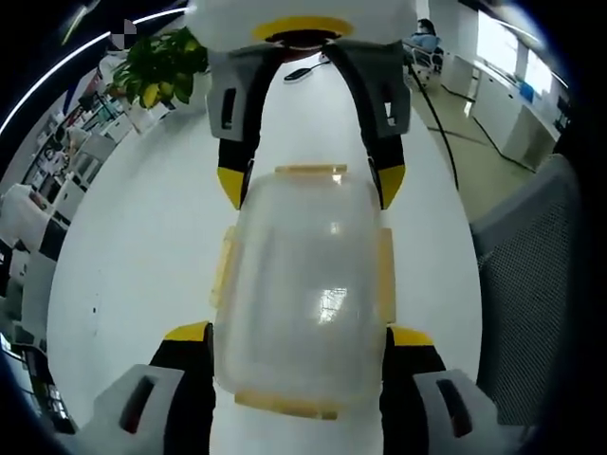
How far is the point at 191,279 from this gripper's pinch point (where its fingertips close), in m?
0.154

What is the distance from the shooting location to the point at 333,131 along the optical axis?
0.298 metres

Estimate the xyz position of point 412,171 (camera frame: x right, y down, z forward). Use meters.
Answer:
(0.156, -0.089, 0.239)

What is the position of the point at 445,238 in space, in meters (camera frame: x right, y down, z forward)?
(0.167, 0.004, 0.188)

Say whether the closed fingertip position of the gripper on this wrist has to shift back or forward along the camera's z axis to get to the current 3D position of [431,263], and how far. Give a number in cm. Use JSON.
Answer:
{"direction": "forward", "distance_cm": 5.5}

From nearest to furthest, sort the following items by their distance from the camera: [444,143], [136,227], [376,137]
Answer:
[376,137], [136,227], [444,143]

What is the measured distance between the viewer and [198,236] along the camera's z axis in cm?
23.8

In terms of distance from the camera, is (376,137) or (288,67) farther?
(288,67)

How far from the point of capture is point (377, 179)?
12.8 cm

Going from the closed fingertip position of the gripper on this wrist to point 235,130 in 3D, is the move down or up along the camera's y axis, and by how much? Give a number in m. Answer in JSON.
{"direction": "up", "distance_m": 0.113}

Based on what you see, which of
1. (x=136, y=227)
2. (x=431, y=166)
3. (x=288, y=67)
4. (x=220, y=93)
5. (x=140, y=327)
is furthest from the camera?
(x=288, y=67)

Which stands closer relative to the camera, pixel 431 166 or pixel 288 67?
pixel 431 166

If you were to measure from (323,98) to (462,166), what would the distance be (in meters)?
1.630

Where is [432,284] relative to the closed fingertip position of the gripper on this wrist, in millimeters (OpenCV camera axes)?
(138, 1, 44)

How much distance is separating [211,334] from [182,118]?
648 mm

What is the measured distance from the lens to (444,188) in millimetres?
219

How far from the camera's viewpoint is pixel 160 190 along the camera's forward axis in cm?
30.5

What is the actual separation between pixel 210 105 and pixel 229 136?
0.081 feet

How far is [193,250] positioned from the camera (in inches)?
9.02

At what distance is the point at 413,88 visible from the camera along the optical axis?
196.3 cm

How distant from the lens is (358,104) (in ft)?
0.324

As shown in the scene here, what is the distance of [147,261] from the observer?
9.24 inches

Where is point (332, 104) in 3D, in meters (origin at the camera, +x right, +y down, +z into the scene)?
(0.066, -0.267, 0.347)

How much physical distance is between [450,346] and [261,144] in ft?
1.247

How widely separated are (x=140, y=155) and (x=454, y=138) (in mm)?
2376

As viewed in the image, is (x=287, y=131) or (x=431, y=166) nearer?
(x=431, y=166)

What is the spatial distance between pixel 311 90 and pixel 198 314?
0.505 metres
